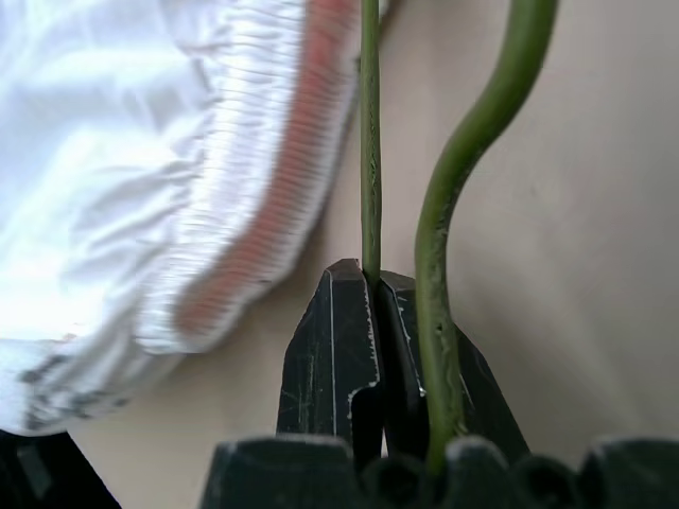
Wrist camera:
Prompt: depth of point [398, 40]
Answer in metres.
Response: Maybe 0.124 m.

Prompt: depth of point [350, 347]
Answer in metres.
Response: Maybe 0.062 m.

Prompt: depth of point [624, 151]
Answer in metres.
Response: Maybe 0.101 m.

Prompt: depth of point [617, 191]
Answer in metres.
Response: Maybe 0.101 m.

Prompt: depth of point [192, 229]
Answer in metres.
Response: Maybe 0.130 m.

